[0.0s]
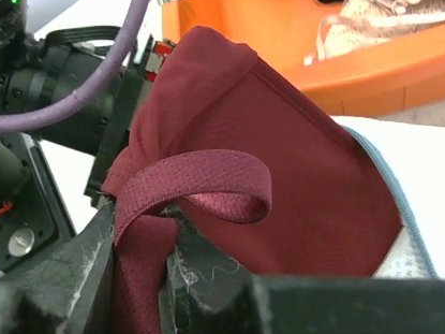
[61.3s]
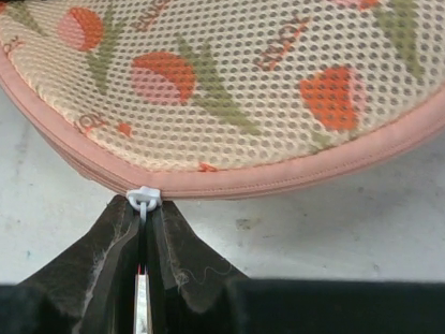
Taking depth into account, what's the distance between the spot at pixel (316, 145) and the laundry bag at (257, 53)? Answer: 39 millimeters.
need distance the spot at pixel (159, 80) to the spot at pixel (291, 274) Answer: 104 millimeters.
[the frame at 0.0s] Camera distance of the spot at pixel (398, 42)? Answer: 295 millimeters.
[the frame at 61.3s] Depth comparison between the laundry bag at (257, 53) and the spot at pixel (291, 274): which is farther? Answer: The spot at pixel (291, 274).
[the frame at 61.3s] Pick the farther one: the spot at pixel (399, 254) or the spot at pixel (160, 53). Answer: The spot at pixel (399, 254).
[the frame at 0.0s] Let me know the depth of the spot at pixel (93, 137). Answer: 245 millimeters.
